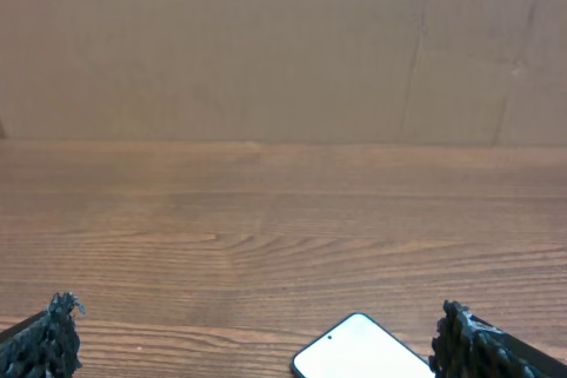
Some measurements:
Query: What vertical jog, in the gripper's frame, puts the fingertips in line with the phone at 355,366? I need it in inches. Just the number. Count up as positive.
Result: -6.0
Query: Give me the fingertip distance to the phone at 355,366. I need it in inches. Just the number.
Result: 7.8
